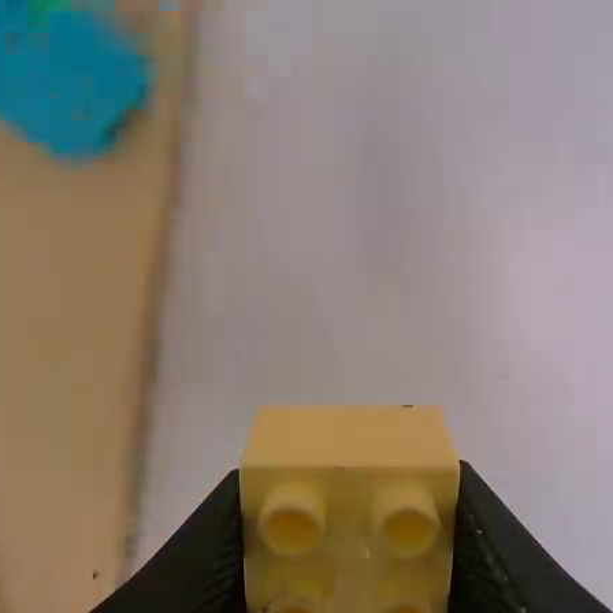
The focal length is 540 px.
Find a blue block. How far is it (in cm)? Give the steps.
Location: (52, 77)
Edge pixels: (11, 123), (87, 10)
Span in the image = sqrt((87 - 11)**2 + (123 - 10)**2) = 136 px
Physical span ~ 3.1 cm
Distance = focal length * physical span / span in the image = 540 * 3.1 / 136 = 12.3 cm
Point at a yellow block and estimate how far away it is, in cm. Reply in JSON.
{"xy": [348, 441], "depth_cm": 8.5}
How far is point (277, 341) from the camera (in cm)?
15.3
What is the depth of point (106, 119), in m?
0.13
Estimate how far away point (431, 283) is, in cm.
14.6
